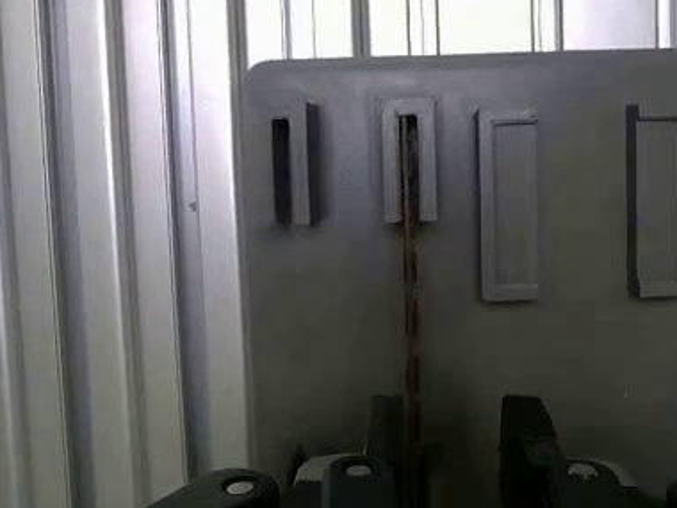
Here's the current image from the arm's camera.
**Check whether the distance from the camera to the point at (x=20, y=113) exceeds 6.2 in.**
yes

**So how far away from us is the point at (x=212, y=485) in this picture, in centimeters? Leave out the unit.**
11

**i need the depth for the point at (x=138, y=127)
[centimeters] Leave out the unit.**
23

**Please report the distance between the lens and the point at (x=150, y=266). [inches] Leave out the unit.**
9

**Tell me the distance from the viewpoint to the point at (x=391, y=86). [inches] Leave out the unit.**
8

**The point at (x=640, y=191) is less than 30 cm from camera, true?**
yes

